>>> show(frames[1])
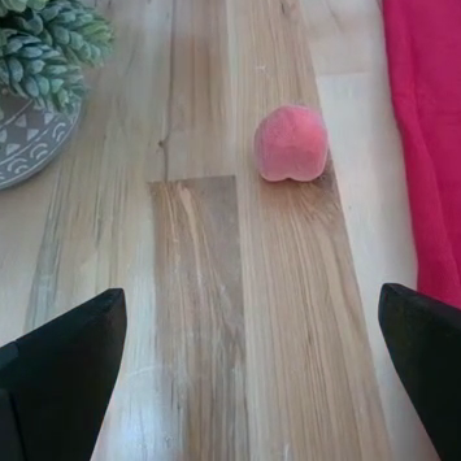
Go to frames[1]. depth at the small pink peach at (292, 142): 17 centimeters
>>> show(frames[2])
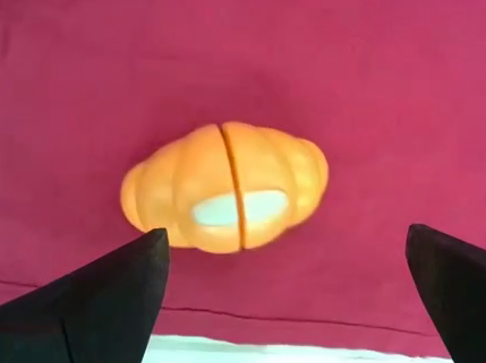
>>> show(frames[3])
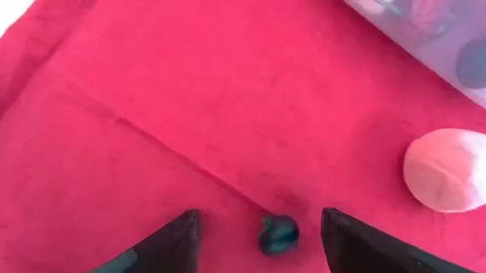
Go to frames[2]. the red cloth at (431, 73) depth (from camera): 15 centimeters
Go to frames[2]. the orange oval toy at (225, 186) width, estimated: 4 centimeters
